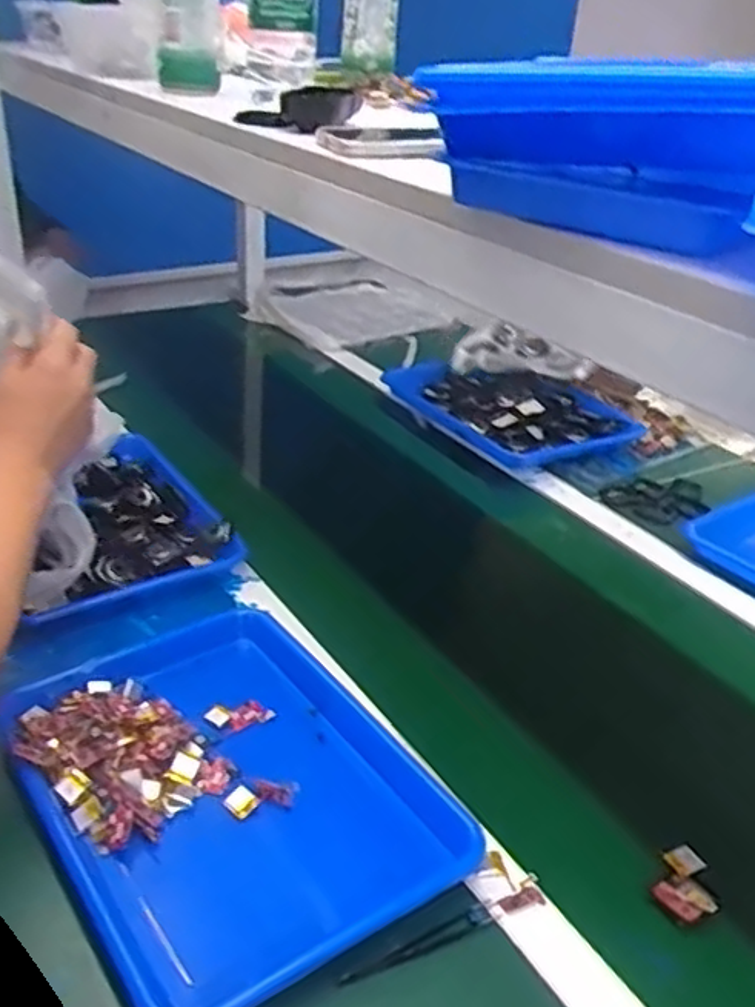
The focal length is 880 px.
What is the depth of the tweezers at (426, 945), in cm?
57.4
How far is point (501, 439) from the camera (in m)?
1.263
